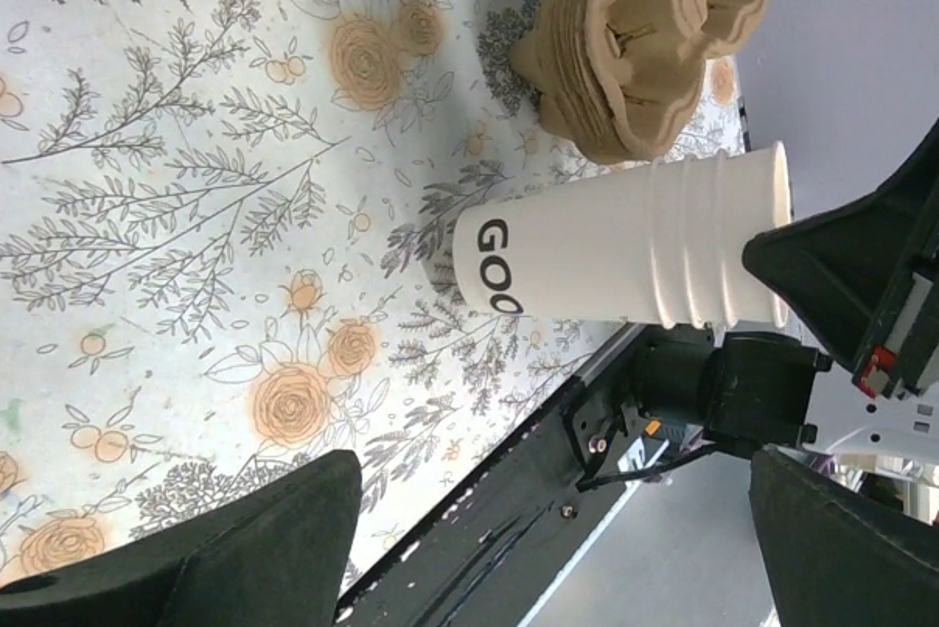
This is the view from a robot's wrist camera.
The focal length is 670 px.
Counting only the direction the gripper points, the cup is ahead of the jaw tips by 17.4 centimetres.
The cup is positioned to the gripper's right.
